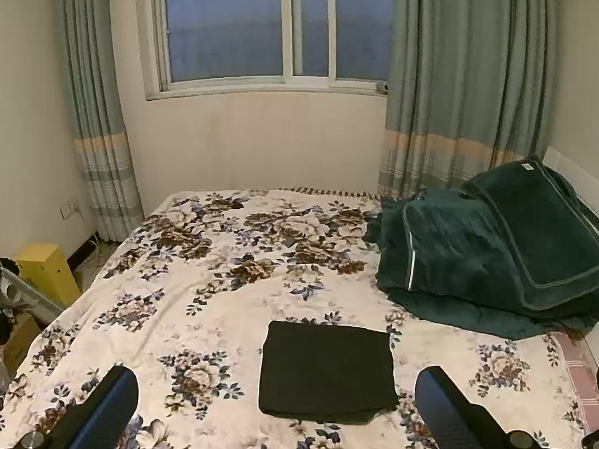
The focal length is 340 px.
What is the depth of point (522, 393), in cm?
65.6
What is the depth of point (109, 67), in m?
1.461
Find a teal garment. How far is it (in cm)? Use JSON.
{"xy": [451, 262], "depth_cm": 85.7}
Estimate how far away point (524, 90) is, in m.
1.049
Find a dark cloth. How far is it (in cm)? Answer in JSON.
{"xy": [320, 373], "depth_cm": 71.8}
